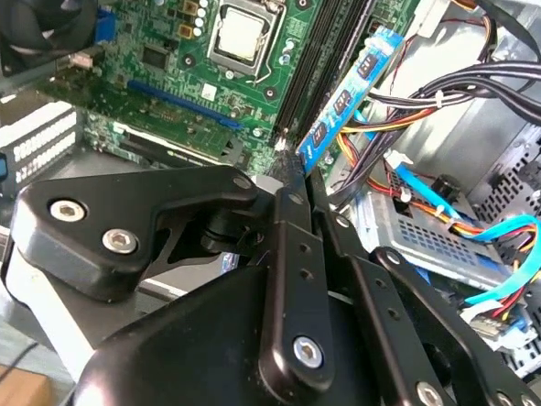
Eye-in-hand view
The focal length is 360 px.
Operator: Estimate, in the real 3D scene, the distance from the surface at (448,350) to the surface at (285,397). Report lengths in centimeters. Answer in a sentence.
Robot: Taking depth into account, the surface at (448,350) and the surface at (285,397) are 5.8 centimeters apart.
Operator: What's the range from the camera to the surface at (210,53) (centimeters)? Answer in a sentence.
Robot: Seen from the camera, the surface at (210,53) lies at a depth of 29.8 centimeters.
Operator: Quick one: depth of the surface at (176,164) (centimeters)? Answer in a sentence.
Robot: The distance between the lens and the surface at (176,164) is 36.2 centimeters.
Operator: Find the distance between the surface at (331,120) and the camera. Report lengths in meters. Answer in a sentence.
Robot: Measured from the camera, the surface at (331,120) is 0.160 meters away.
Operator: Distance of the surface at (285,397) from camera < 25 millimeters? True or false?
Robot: false
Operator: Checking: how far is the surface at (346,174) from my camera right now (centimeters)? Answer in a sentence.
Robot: Measured from the camera, the surface at (346,174) is 34.3 centimeters away.
